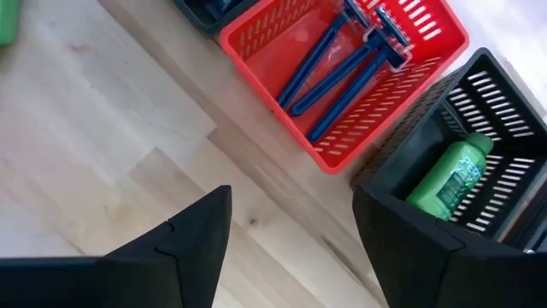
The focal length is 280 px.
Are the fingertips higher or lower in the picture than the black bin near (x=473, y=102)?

lower

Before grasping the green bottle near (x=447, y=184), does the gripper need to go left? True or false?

false

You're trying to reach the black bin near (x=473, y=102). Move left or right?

right

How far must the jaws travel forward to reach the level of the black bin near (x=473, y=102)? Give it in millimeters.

~153 millimetres

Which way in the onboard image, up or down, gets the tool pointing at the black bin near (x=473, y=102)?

up

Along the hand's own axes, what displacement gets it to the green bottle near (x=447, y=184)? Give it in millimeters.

137 millimetres right, then 51 millimetres down, then 114 millimetres forward

